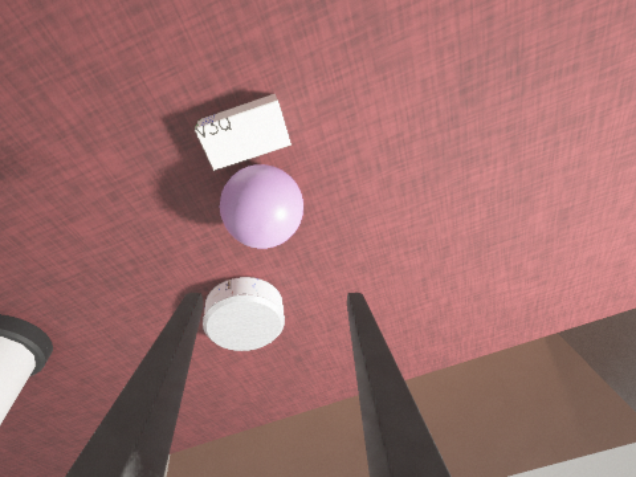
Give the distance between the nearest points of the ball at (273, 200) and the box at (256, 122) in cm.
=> 0.6 cm
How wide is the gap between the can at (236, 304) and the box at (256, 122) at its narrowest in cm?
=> 12.8 cm
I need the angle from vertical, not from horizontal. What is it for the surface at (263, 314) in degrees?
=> 90°
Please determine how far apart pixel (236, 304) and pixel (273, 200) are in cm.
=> 13.2 cm
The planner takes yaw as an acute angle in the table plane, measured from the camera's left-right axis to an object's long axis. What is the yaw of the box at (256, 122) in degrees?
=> 14°
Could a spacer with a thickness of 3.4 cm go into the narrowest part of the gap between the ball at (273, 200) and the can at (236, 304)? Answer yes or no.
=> yes
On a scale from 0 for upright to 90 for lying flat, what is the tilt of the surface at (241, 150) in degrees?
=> 90°
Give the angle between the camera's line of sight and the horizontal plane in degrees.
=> 54°
